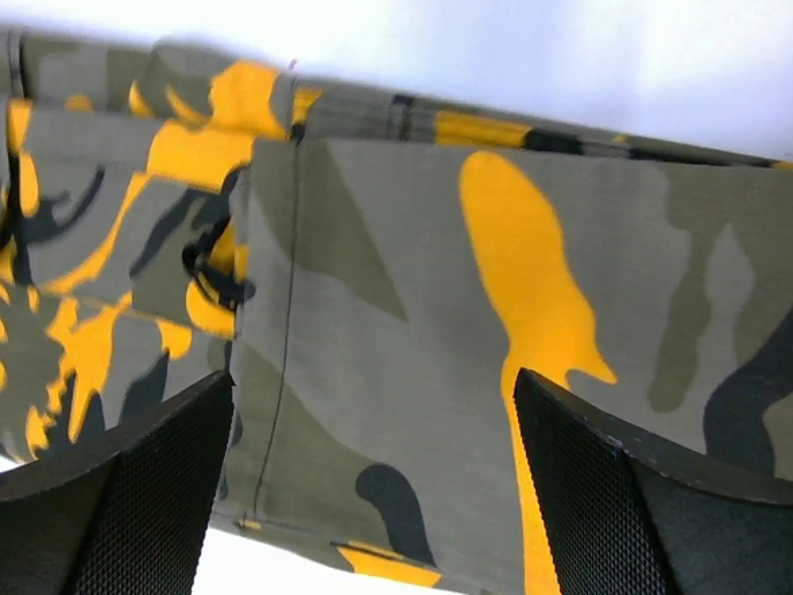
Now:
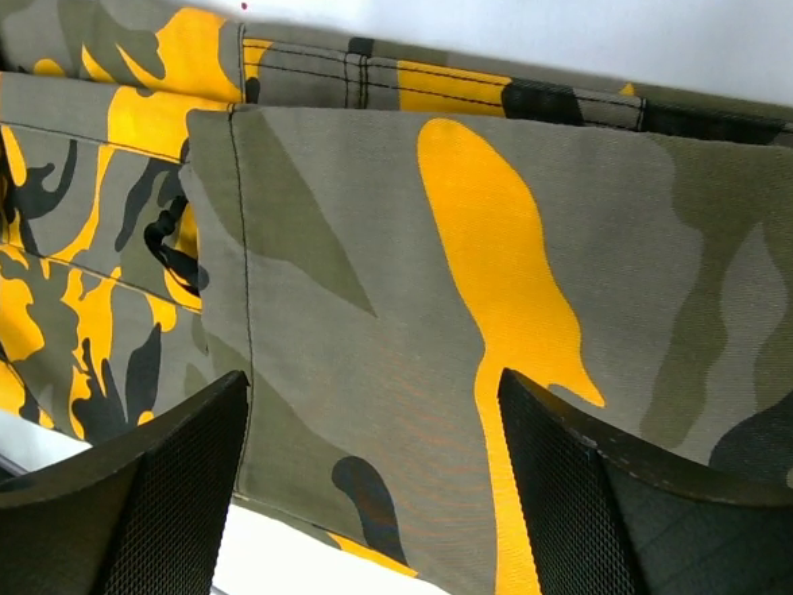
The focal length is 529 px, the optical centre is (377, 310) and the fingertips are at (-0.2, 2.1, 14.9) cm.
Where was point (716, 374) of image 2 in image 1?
[704, 341]
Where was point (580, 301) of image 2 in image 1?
[594, 296]
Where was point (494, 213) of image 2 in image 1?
[523, 228]
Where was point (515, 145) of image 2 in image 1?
[544, 172]
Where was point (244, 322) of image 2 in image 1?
[283, 334]
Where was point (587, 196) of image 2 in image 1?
[601, 210]
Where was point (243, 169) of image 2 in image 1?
[301, 190]
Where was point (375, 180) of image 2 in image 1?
[420, 202]
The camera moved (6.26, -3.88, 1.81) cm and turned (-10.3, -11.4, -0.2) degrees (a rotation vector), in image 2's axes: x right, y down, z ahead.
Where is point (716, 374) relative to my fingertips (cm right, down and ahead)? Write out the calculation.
Same point in image 1: (704, 341)
Lens distortion: small
With the camera's turn undone = (704, 341) rotated by (10.3, 11.4, 0.2) degrees = (875, 244)
Parallax in x = 875 - 716 = 159 px
Pixels from centre = 875 - 377 = 498 px
Depth = (focal length * move right - pixels from centre * move ahead) / parallax = (529 * 6.26 - 498 * 1.81) / 159 = (3311.54 - 901.38) / 159 = 2410.16 / 159 = 15.2 cm
Right of the camera ~ 9.9 cm
Down from the camera ~ 1.9 cm
Offset = (right, down, depth) - fingertips = (9.9, 1.9, 15.2) - (-0.2, 2.1, 14.9) = (10.1, -0.2, 0.3) cm
If I closed now, would that point be between the fingertips? no
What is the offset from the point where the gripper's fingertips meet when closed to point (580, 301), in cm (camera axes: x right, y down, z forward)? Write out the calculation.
Same point in image 1: (594, 296)
Lens distortion: small
With the camera's turn undone = (594, 296) rotated by (10.3, 11.4, 0.2) degrees = (737, 193)
Parallax in x = 737 - 580 = 157 px
Pixels from centre = 737 - 377 = 360 px
Depth = (focal length * move right - pixels from centre * move ahead) / parallax = (529 * 6.26 - 360 * 1.81) / 157 = (3311.54 - 651.6) / 157 = 2659.94 / 157 = 16.9 cm
Right of the camera = (x - centre x) * depth / focal length = (580 - 377) * 16.9 / 529 = 6.5 cm
Down from the camera = (y - centre y) * depth / focal length = (301 - 310) * 16.9 / 529 = -0.3 cm
Offset = (right, down, depth) - fingertips = (6.5, -0.3, 16.9) - (-0.2, 2.1, 14.9) = (6.7, -2.4, 2.0) cm
If I closed now, would that point be between the fingertips? no
